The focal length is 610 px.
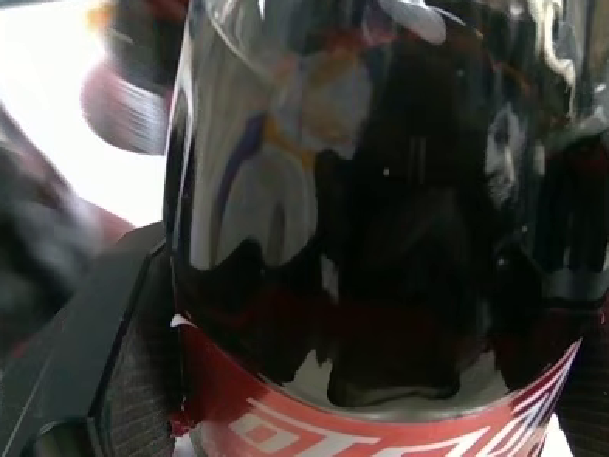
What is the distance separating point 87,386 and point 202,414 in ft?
0.06

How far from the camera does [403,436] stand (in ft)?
0.21

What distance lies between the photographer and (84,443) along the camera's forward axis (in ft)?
0.20

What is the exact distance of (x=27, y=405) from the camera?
6.1 centimetres

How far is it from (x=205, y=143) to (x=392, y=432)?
0.04 m

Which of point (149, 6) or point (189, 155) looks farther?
point (149, 6)

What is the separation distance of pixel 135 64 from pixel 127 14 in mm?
14

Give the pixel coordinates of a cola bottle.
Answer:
(405,200)

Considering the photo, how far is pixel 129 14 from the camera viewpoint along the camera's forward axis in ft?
0.55

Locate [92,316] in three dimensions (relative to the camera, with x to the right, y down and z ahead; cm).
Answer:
(-2.4, 1.0, 6.9)

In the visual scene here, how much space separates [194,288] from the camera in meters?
0.07

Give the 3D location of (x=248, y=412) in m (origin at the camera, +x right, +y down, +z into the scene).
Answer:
(-0.006, 0.020, 0.069)

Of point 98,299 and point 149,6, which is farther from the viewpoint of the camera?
point 149,6

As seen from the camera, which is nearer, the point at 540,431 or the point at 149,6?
the point at 540,431

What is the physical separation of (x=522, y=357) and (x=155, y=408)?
0.04 meters

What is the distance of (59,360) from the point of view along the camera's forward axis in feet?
0.21

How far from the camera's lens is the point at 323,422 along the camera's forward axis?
0.06m

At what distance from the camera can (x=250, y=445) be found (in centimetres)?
7.2
